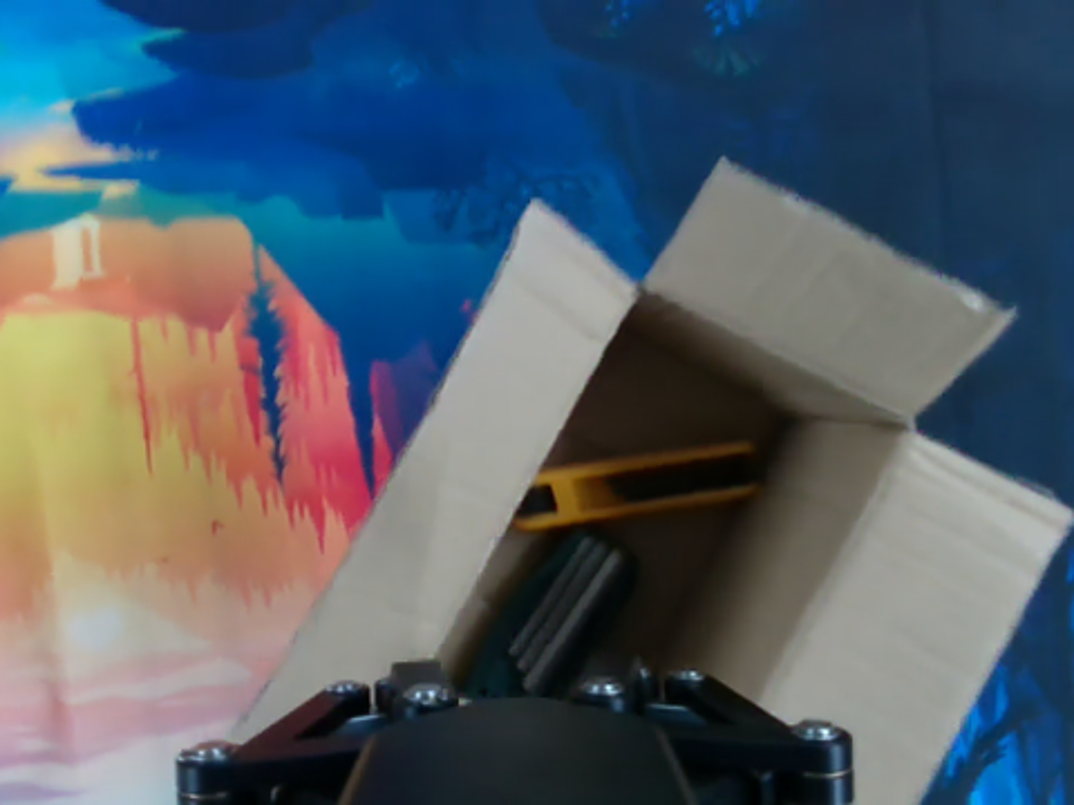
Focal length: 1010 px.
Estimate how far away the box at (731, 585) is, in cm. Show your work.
Real size ≈ 19.8 cm
Edge pixels: (425, 417), (965, 713)
Size in the image = √((965 - 425)² + (713 - 417)²) = 616 px
Distance = focal length · real size / size in the image = 1010 · 19.8 / 616 = 32.5 cm
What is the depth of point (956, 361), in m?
0.325
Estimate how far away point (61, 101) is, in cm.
46.2
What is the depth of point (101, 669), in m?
0.472
